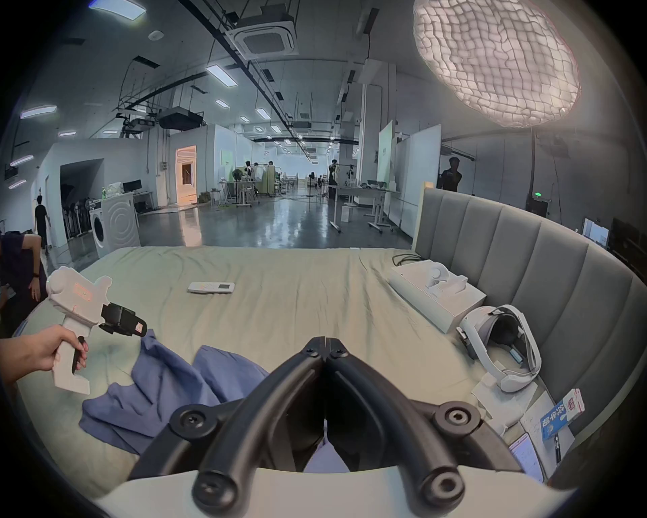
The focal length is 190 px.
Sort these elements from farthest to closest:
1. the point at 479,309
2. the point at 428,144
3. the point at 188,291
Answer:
the point at 428,144
the point at 188,291
the point at 479,309

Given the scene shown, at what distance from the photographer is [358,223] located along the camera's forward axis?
3831mm

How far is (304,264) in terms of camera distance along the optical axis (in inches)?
30.65

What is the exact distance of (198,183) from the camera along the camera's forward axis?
5.67 meters

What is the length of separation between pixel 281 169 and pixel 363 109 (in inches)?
136.65

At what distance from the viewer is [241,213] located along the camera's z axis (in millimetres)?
4355

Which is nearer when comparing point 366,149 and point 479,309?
point 479,309

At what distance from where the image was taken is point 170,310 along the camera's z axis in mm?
433

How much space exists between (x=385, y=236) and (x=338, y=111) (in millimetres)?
5951

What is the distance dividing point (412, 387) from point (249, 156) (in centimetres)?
789.1

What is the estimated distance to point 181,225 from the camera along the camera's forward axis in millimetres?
3399

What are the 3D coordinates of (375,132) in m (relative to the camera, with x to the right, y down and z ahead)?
(1.594, -3.848, 4.883)

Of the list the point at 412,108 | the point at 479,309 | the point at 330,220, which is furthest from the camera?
the point at 412,108

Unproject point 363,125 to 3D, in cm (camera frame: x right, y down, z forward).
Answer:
(121.2, -403.0, 484.1)

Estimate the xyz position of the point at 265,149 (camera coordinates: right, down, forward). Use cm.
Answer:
(-212.4, -397.7, 607.5)

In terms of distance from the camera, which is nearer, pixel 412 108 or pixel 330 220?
pixel 330 220

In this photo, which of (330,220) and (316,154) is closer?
(330,220)

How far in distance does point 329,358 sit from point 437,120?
24.572ft

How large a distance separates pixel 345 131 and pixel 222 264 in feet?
23.59

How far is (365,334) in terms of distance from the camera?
1.424 feet

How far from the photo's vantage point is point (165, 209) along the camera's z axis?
4.96 meters

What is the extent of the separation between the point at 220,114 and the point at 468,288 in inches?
331.70

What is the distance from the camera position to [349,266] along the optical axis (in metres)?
0.78
